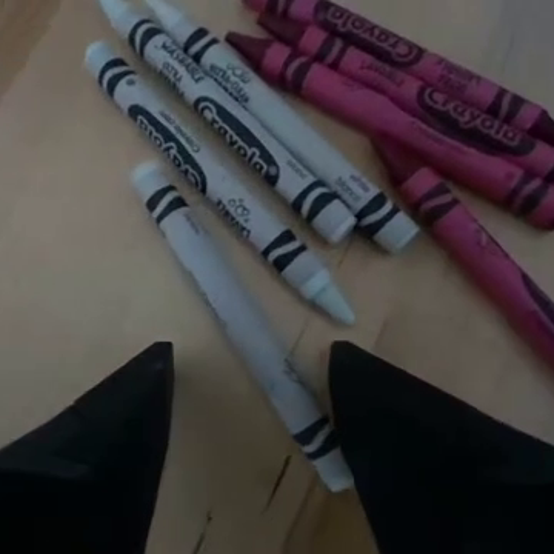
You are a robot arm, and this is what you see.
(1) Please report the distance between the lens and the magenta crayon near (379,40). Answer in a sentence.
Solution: The magenta crayon near (379,40) has a depth from the camera of 12.2 centimeters.
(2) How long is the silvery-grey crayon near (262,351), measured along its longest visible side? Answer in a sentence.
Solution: At full length, the silvery-grey crayon near (262,351) measures close to 8.7 centimeters.
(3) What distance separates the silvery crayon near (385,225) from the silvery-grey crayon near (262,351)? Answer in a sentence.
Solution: The actual distance between the silvery crayon near (385,225) and the silvery-grey crayon near (262,351) is close to 4.0 centimeters.
